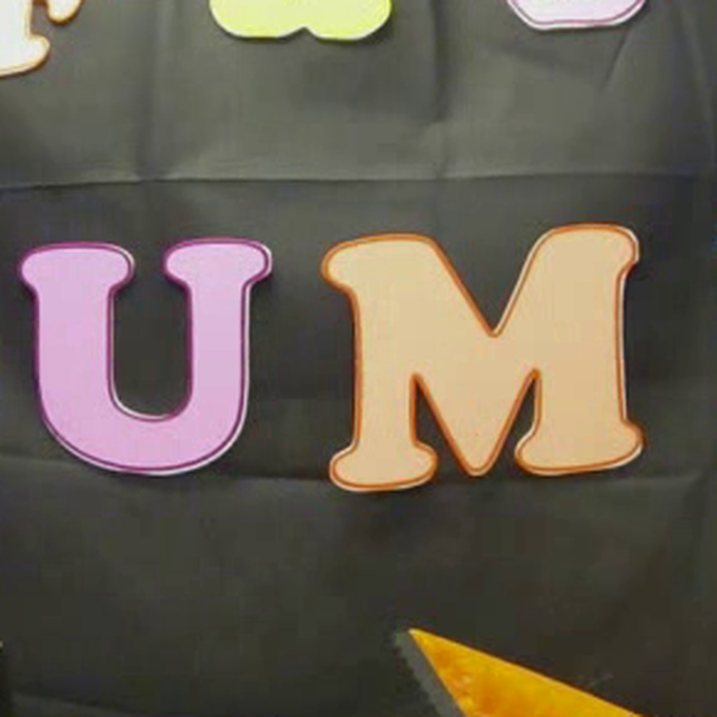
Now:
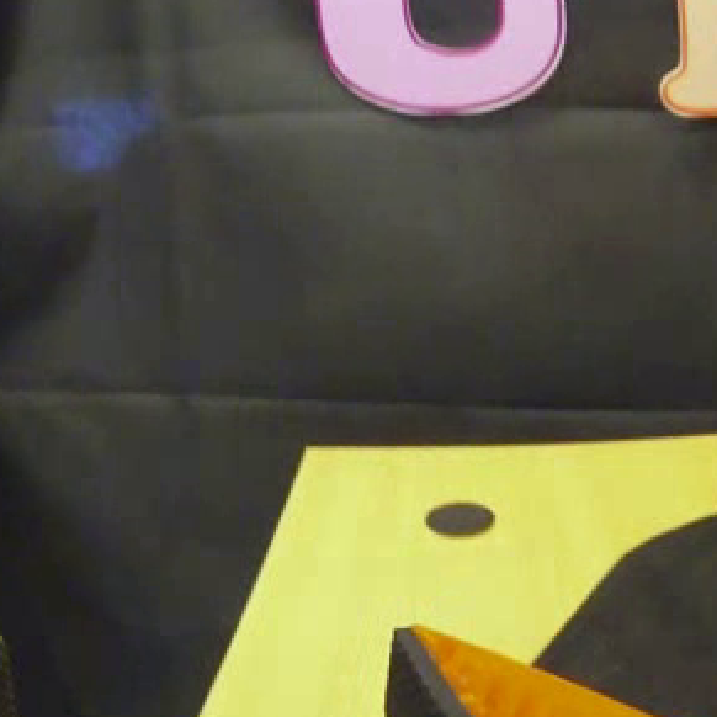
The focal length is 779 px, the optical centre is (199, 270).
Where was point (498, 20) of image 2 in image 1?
[187, 393]
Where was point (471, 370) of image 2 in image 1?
[145, 695]
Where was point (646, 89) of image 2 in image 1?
[320, 465]
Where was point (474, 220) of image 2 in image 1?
[148, 565]
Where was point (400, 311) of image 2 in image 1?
[80, 637]
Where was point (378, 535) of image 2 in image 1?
out of view
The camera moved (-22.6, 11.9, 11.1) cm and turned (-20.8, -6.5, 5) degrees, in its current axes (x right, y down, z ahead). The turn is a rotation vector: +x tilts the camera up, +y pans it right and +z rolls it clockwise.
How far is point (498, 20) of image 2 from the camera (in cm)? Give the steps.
Match in image 1: (187, 393)
Lens distortion: too large to triangulate
Estimated depth ≈ 72.8 cm
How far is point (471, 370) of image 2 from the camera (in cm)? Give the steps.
Match in image 1: (145, 695)
Lens distortion: too large to triangulate
Estimated depth ≈ 80.6 cm
